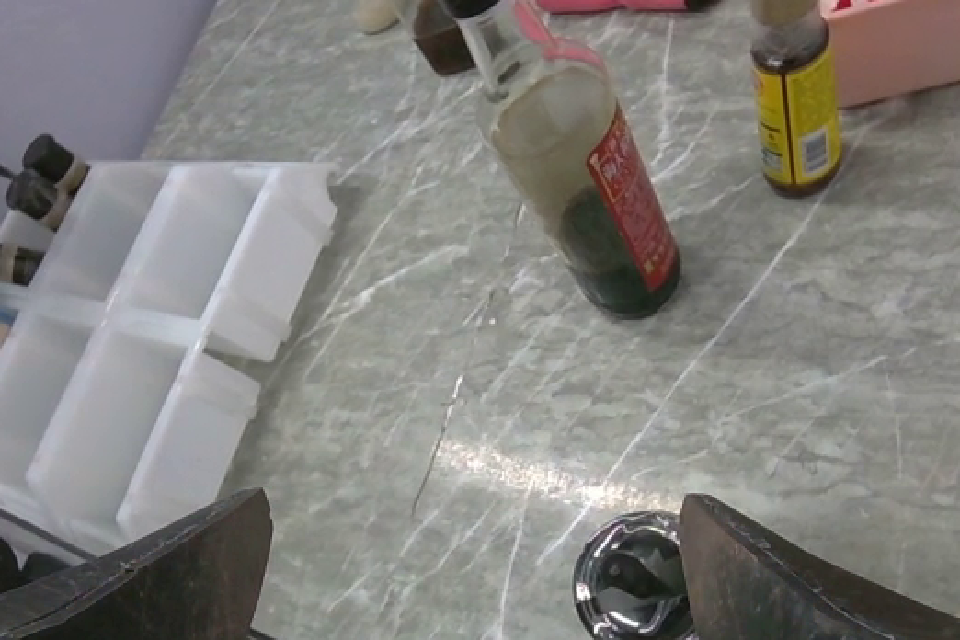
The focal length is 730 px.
Only counting the approach direction, the pink tray at pixel column 933, row 35 is forward of the fingertip plane by 32.7 cm.
The arm's lateral step to align the jaws with the pink tray at pixel column 933, row 35 is 23.8 cm to the right.
From the end effector fingertips to the tall bottle at pixel column 548, row 114 it is 22.5 cm.
